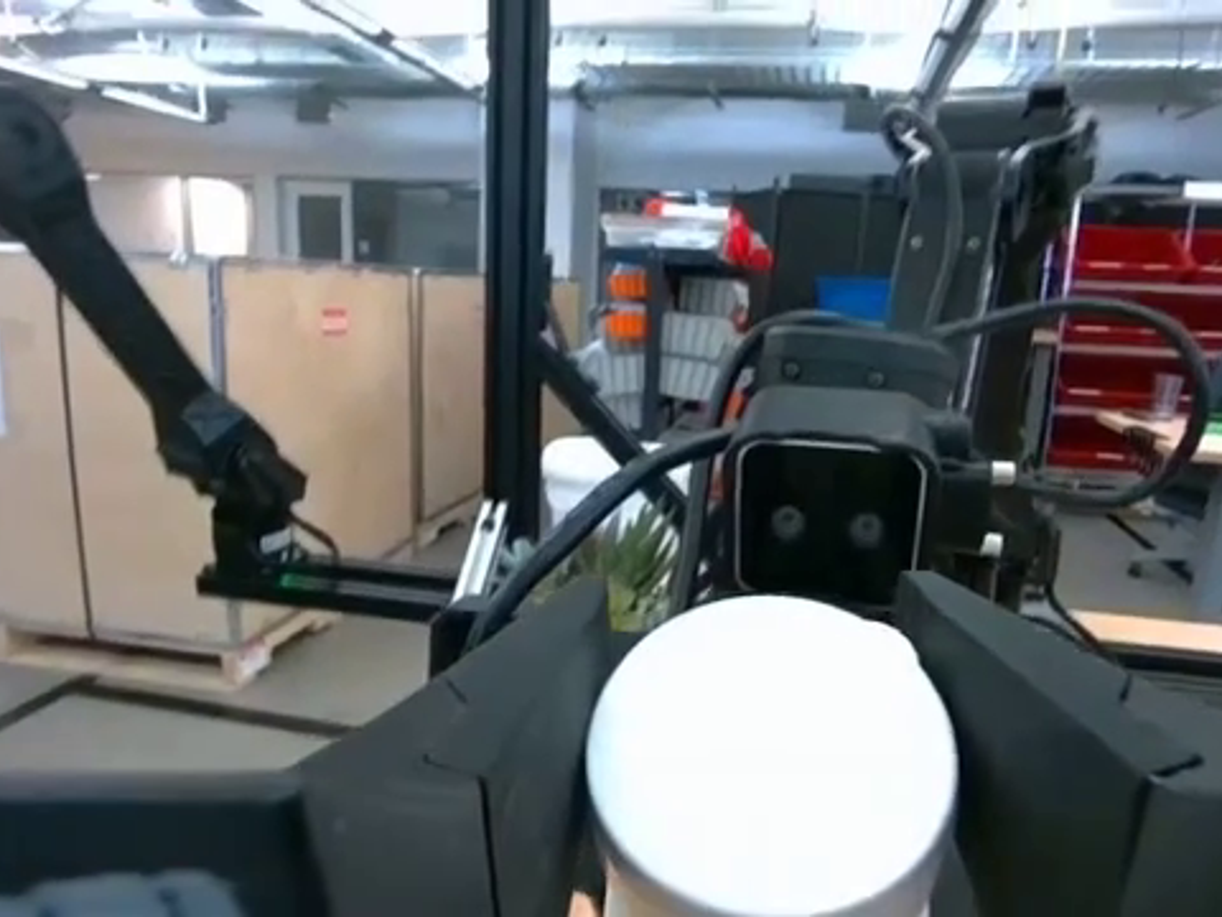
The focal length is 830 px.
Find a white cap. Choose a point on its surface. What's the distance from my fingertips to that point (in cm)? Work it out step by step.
Where the fingertips would meet: pixel (750, 604), depth: about 10.9 cm
White cap: pixel (772, 727), depth: about 8.2 cm
Ahead = object depth - fingertip depth = 8.2 - 10.9 = -2.7 cm
Right of the fingertips: about 0.0 cm
Down from the fingertips: about 0.8 cm
Total distance = sqrt(ahead^2 + right^2 + down^2) = sqrt((-2.7)^2 + 0.0^2 + 0.8^2) = 2.8 cm
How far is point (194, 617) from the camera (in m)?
2.107
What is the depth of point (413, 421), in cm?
295.6
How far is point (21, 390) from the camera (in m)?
2.009
